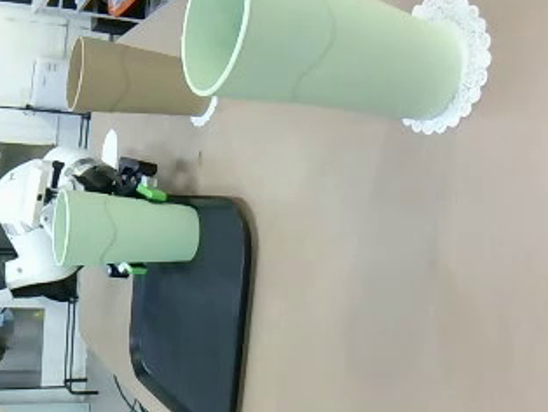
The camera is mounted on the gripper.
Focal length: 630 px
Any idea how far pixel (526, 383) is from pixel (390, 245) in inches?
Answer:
5.8 inches.
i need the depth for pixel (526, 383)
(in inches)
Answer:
12.9 inches.
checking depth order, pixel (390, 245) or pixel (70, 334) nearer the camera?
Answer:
Pixel (390, 245).
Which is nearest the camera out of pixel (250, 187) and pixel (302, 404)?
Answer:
Pixel (302, 404).
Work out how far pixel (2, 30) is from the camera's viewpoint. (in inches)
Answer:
163.2 inches.
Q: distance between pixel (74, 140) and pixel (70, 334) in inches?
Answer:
55.8 inches.
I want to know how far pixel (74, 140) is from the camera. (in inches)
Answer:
171.8 inches.
